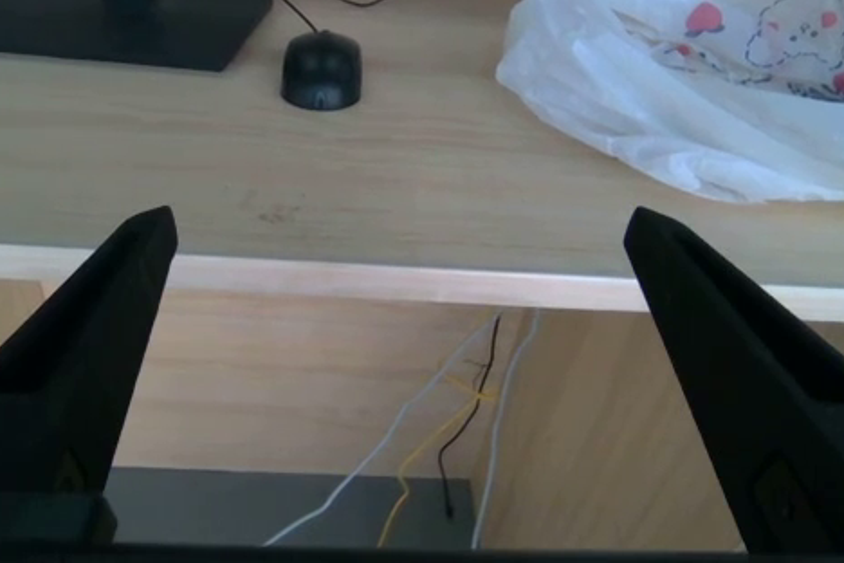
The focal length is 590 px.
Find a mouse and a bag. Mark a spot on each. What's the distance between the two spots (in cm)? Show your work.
Mouse: pixel (323, 55), depth ≈ 34.5 cm
Bag: pixel (725, 55), depth ≈ 43.7 cm
Difference across the image ≈ 29.7 cm
Depth difference = 43.7 − 34.5 = 9.2 cm
Straight-line distance = √(difference across the image² + depth difference²) = √(29.7² + 9.2²) = 31.1 cm
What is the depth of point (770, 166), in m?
0.266
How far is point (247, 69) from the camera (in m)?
0.379
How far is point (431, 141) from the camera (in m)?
0.321
